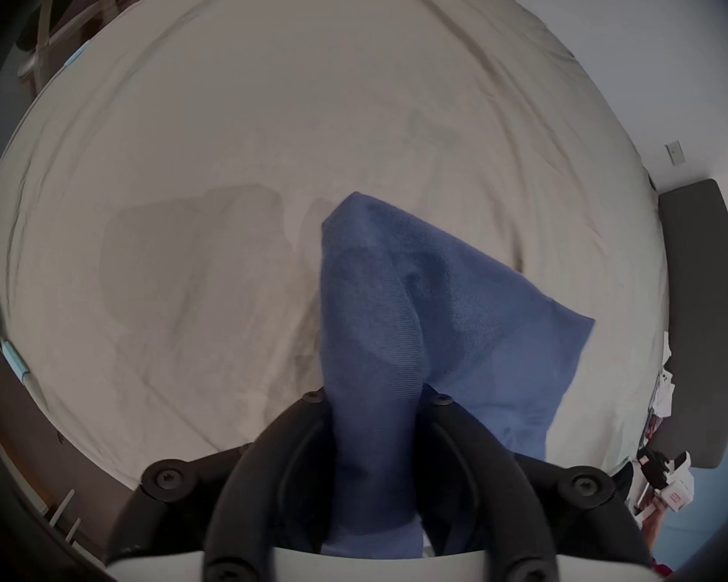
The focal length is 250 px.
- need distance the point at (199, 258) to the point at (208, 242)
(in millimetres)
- 11mm
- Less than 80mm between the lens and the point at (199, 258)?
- no
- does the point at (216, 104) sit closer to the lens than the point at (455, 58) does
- yes
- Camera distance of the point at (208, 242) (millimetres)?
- 135mm
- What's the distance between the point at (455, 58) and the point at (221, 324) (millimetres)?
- 356mm
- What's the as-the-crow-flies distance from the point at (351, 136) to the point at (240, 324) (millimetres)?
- 143mm
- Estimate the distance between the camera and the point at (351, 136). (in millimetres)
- 151mm
